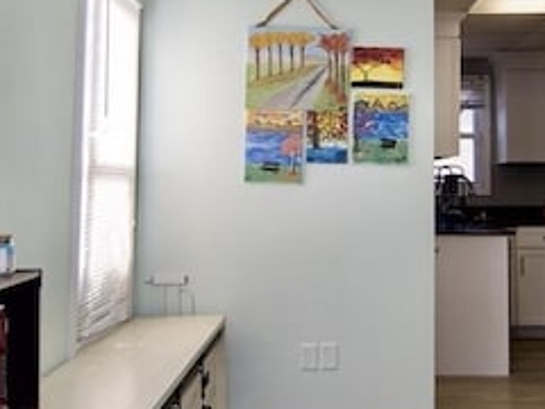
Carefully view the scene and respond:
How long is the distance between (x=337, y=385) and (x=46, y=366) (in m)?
1.68

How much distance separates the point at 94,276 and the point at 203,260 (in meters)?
0.77

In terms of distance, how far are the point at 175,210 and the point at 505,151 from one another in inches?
148

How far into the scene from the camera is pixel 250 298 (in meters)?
3.73

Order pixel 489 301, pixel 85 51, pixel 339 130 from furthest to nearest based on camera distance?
pixel 489 301, pixel 339 130, pixel 85 51

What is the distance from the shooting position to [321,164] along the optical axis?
3658 millimetres

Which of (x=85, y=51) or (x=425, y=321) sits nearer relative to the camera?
(x=85, y=51)

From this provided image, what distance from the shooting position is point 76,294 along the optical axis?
282 centimetres

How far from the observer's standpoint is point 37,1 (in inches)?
93.9

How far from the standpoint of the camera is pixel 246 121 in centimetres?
367

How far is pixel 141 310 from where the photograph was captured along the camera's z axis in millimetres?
3741

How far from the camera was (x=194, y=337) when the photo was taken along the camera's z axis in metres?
3.13

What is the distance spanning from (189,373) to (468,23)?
371cm

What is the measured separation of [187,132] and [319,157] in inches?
28.9

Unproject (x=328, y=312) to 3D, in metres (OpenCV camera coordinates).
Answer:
(0.31, 0.58, 3.71)

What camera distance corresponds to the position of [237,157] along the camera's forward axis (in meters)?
3.69

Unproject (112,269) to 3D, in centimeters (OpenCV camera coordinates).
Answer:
(-76, 30, 332)

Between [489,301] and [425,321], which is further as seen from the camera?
[489,301]

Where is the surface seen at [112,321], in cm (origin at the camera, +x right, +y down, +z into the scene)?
(-76, 55, 332)

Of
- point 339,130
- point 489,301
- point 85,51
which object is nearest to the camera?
point 85,51

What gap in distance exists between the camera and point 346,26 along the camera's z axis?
11.9ft

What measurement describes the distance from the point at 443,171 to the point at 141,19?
11.2 feet

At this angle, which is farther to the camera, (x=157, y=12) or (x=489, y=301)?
(x=489, y=301)
